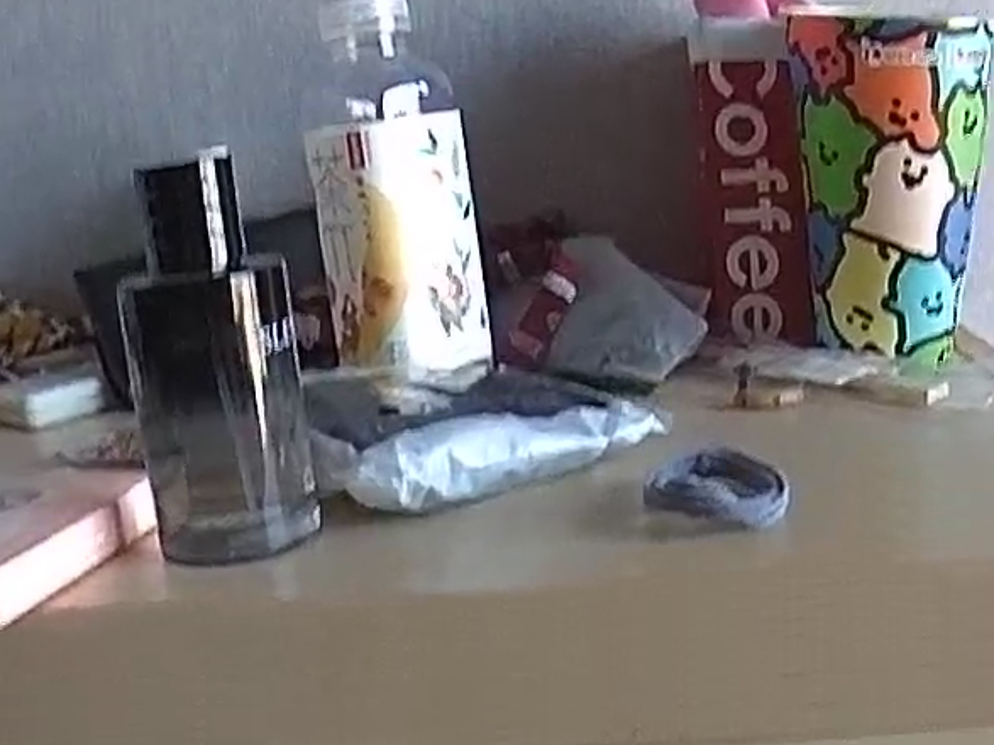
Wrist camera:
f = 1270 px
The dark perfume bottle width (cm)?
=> 5 cm
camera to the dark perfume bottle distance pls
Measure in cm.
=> 35 cm
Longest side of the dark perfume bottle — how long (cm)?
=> 12 cm
